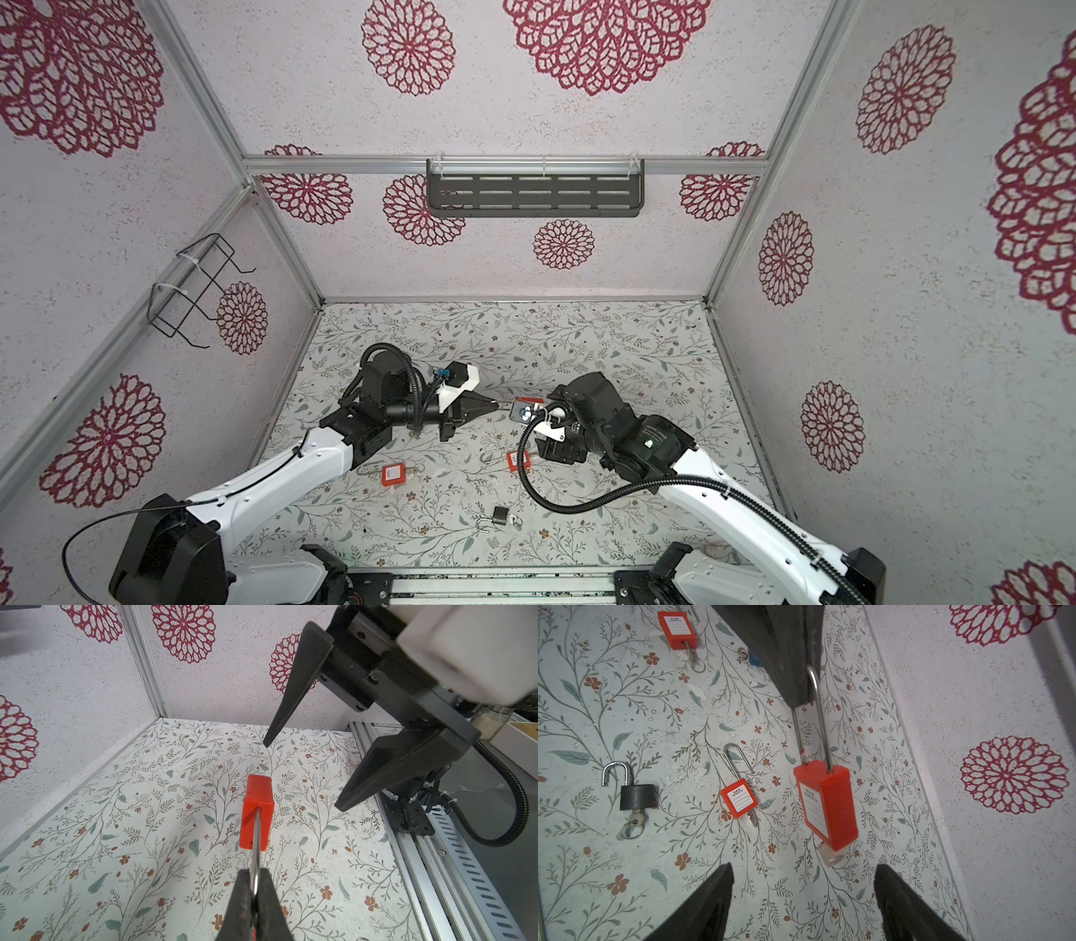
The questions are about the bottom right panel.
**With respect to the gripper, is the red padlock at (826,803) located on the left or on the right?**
right

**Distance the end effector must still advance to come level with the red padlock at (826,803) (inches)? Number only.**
1

